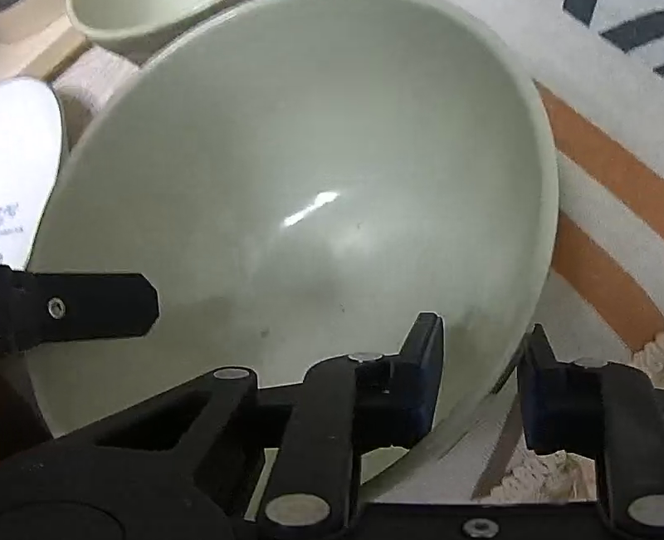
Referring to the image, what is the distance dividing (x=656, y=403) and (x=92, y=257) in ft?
0.50

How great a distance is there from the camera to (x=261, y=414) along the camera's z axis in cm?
9.6

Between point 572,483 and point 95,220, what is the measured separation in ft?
0.55

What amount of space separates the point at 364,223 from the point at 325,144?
0.089 ft

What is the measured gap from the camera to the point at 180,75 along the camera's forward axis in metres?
0.17

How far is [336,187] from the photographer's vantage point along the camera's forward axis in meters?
0.19

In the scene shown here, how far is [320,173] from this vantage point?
0.19 m

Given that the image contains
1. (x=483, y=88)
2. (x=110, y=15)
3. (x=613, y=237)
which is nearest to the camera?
(x=483, y=88)

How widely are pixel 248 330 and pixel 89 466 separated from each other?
0.13m

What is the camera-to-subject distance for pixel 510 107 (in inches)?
5.23

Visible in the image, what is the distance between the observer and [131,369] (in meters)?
0.17

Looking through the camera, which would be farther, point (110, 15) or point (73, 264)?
point (110, 15)

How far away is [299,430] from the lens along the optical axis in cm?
8.0

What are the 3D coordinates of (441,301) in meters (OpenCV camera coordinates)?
(0.030, 0.009, 0.170)

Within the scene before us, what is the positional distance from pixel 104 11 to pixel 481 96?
7.67 inches

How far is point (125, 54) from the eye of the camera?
0.724 feet

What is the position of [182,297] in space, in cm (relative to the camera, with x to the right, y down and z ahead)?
(-4.7, 0.9, 19.1)

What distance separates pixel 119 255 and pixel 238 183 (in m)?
0.04

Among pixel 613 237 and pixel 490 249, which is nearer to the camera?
pixel 490 249

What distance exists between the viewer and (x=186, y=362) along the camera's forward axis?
184mm

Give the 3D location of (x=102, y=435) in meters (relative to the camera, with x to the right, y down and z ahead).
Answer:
(-0.032, 0.023, 0.080)

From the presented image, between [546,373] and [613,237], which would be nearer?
[546,373]

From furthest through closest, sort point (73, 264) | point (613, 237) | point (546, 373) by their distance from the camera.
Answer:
point (613, 237) → point (73, 264) → point (546, 373)
